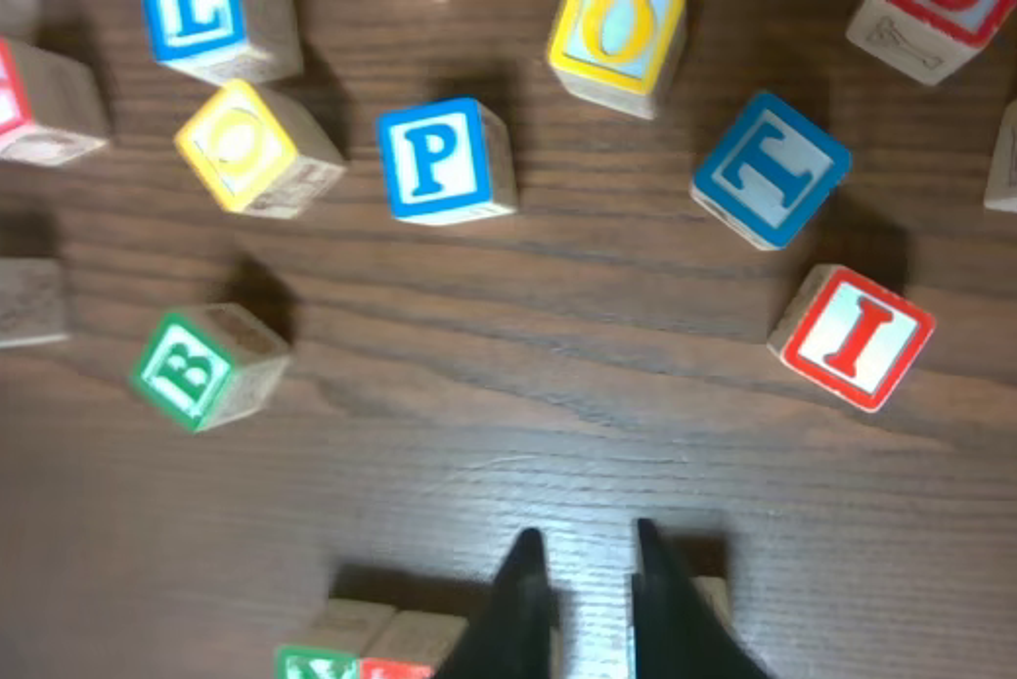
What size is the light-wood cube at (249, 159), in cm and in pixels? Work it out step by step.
Real size ≈ 3.9 cm
Edges: (211, 191), (306, 112)
Apparent size = √((306 − 211)² + (191 − 112)²) = 124 px
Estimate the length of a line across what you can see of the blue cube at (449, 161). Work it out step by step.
Real size ≈ 3.7 cm
Edges: (386, 172), (509, 152)
Apparent size = √((509 − 386)² + (172 − 152)²) = 125 px
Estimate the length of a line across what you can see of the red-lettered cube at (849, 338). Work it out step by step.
Real size ≈ 2.9 cm
Edges: (822, 384), (880, 287)
Apparent size = √((880 − 822)² + (384 − 287)²) = 113 px
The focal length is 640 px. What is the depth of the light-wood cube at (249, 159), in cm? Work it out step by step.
Distance from the camera = focal length × real size / apparent size = 640 × 3.9 / 124 = 20.1 cm
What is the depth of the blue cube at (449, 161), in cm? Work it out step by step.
Distance from the camera = focal length × real size / apparent size = 640 × 3.7 / 125 = 18.9 cm
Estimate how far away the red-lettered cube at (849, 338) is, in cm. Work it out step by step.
Distance from the camera = focal length × real size / apparent size = 640 × 2.9 / 113 = 16.4 cm
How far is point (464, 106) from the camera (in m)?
0.175
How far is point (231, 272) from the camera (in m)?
0.227
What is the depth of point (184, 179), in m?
0.226
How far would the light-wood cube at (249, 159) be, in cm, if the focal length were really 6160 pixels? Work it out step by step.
Distance from the camera = focal length × real size / apparent size = 6160 × 3.9 / 124 = 193.7 cm
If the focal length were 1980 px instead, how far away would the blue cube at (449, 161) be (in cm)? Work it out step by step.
Distance from the camera = focal length × real size / apparent size = 1980 × 3.7 / 125 = 58.6 cm
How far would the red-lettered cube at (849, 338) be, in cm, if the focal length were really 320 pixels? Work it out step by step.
Distance from the camera = focal length × real size / apparent size = 320 × 2.9 / 113 = 8.2 cm
